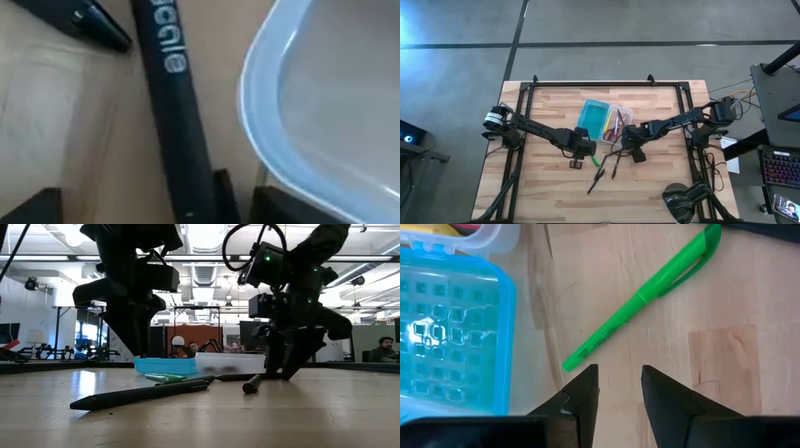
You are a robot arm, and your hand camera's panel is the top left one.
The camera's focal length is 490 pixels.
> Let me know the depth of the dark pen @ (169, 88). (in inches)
3.9 in.
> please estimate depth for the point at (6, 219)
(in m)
0.081 m.
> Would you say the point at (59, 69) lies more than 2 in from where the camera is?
Yes.
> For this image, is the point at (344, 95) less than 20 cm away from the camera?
Yes.
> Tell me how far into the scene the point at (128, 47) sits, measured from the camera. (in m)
0.101 m.
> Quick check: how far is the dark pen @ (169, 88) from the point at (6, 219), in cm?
4.0 cm.
